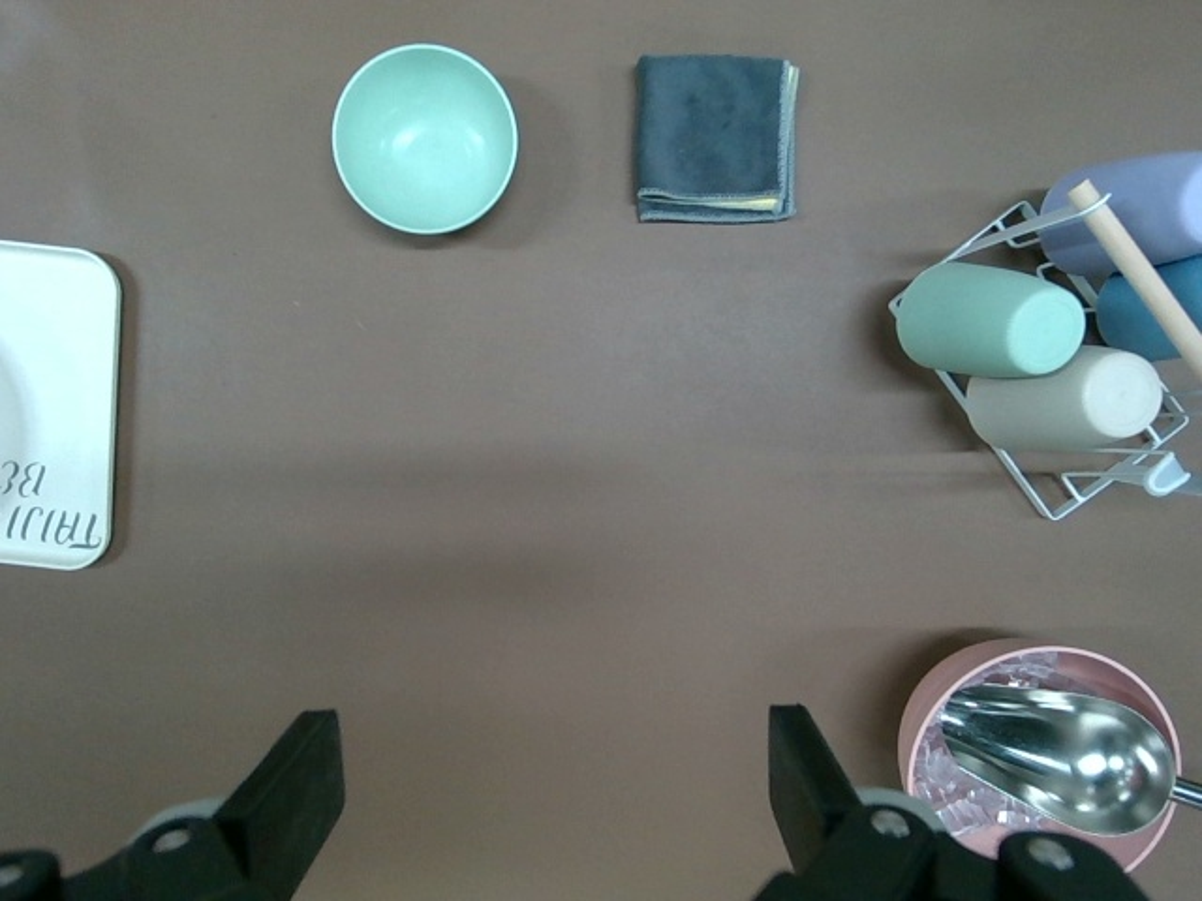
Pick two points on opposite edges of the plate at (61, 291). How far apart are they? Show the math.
True span ≈ 26.5 cm
Edge pixels: (61, 248), (61, 567)
Apparent span = 567 - 248 = 319 px
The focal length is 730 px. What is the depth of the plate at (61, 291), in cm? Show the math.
Depth = focal length × true span / apparent span = 730 × 26.5 / 319 = 60.6 cm
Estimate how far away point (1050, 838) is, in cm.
9.6
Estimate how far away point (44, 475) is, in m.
0.604
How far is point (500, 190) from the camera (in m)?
0.549
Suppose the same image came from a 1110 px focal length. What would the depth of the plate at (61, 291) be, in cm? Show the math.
Depth = focal length × true span / apparent span = 1110 × 26.5 / 319 = 92.2 cm
